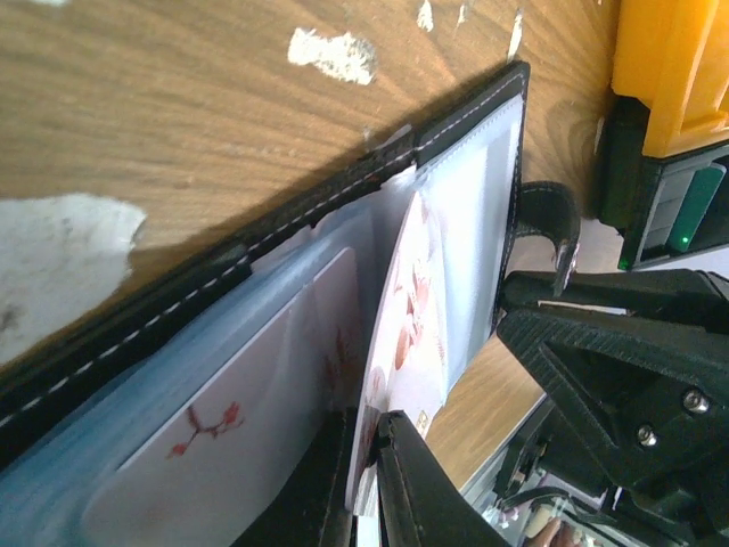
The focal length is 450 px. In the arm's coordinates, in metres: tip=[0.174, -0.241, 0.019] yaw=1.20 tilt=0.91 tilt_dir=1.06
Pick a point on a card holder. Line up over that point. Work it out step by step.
Card holder: pixel (76, 375)
Spot straight below the gripper: (319, 408)
Gap right in the image ≈ -0.040 m
Gap up in the image ≈ 0.042 m
Image right, in the arm's axes = (cos(yaw), sin(yaw)) = (cos(1.20), sin(1.20)) = (0.362, 0.932)
Image up, in the arm's axes = (-sin(yaw), cos(yaw)) = (-0.932, 0.362)
Move = gap right × image right + gap up × image up = -0.040 × (0.362, 0.932) + 0.042 × (-0.932, 0.362) = (-0.054, -0.022) m
New position = tip + move = (0.174, -0.241) + (-0.054, -0.022) = (0.120, -0.263) m
Length of the move = √((-0.054)² + (-0.022)²) = 0.058 m
Lined up already (within 0.02 m)? 0.058 ≥ 0.02, so no
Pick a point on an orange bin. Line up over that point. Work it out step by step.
Orange bin: pixel (672, 50)
Spot straight below the gripper: (319, 408)
Gap right in the image ≈ 0.152 m
Gap up in the image ≈ 0.064 m
Image right, in the arm's axes = (cos(yaw), sin(yaw)) = (cos(1.20), sin(1.20)) = (0.362, 0.932)
Image up, in the arm's axes = (-sin(yaw), cos(yaw)) = (-0.932, 0.362)
Move = gap right × image right + gap up × image up = 0.152 × (0.362, 0.932) + 0.064 × (-0.932, 0.362) = (-0.005, 0.165) m
New position = tip + move = (0.174, -0.241) + (-0.005, 0.165) = (0.169, -0.076) m
Length of the move = √((-0.005)² + 0.165²) = 0.165 m
Lined up already (within 0.02 m)? 0.165 ≥ 0.02, so no
